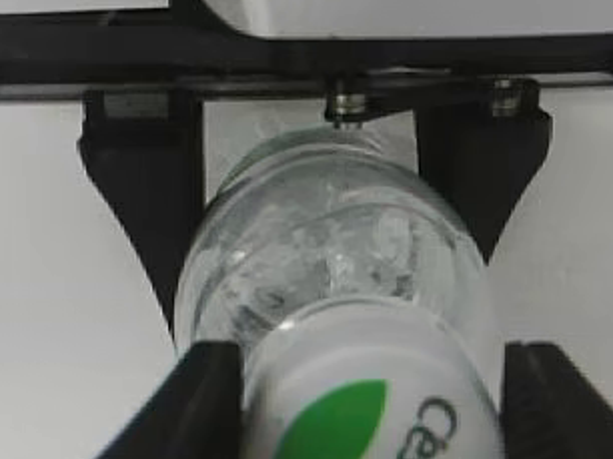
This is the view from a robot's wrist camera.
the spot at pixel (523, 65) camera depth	21.9 cm
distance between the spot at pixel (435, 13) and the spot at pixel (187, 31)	7.7 cm
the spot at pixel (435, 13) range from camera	13.6 cm
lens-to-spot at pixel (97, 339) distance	28.8 cm
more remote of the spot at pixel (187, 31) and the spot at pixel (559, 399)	the spot at pixel (187, 31)
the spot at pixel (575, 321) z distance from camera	29.5 cm
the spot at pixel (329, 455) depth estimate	10.2 cm
